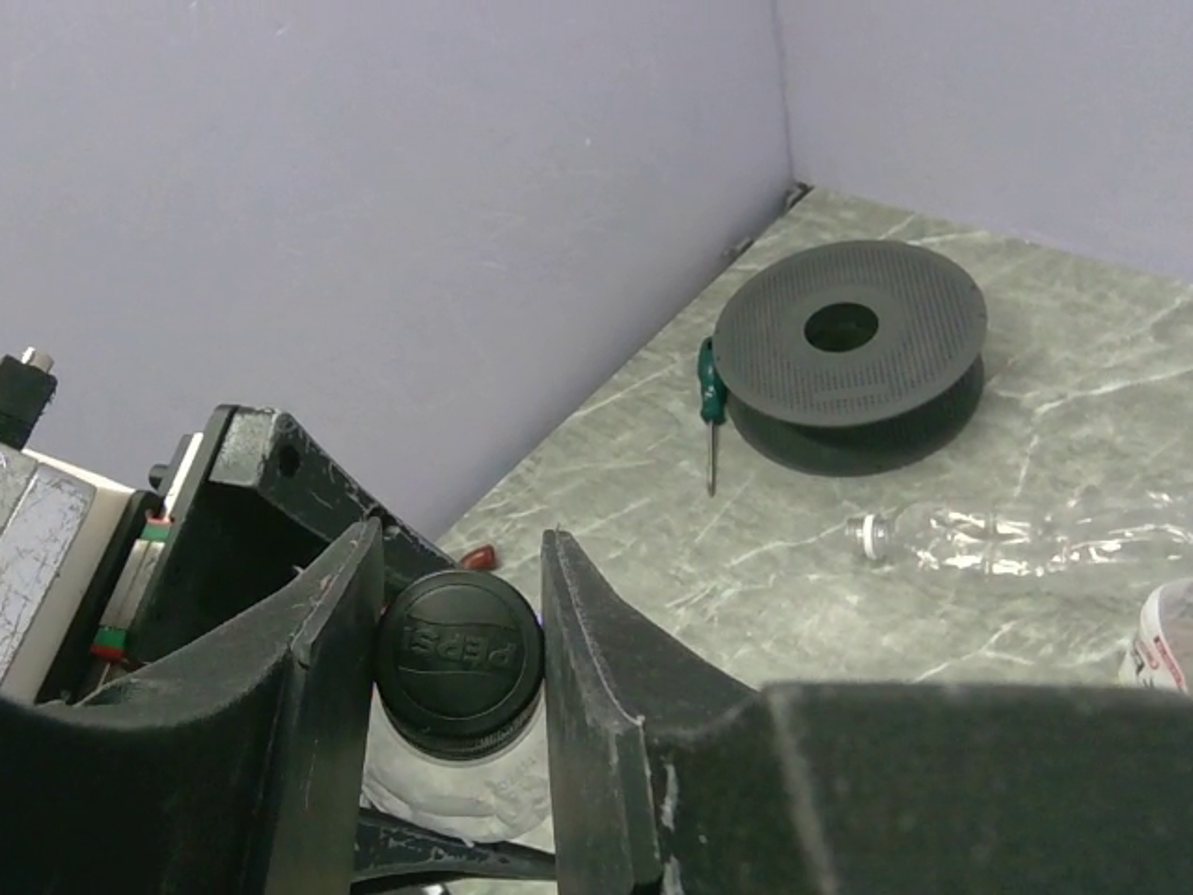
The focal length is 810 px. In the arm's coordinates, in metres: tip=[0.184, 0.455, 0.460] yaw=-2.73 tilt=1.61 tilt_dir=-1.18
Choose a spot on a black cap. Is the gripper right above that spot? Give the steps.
Black cap: pixel (459, 649)
Where the gripper would land: below the picture
Error right in the picture ≈ 0.000 m
Error up in the picture ≈ -0.021 m, ignoring height (the point only appears above the landing spot because of the viewpoint)
Picture right, in the arm's axes = (cos(yaw), sin(yaw)) = (cos(-2.73), sin(-2.73)) = (-0.916, -0.400)
Picture up, in the arm's axes = (-sin(yaw), cos(yaw)) = (0.400, -0.916)
Move = error right · picture right + error up · picture up = 0.000 · (-0.916, -0.400) + (-0.021) · (0.400, -0.916) = (-0.008, 0.019) m
New position = tip + move = (0.184, 0.455) + (-0.008, 0.019) = (0.176, 0.474) m
Distance to move = √((-0.008)² + 0.019²) = 0.021 m
Lined up (within 0.02 m)? 0.021 ≥ 0.02, so no
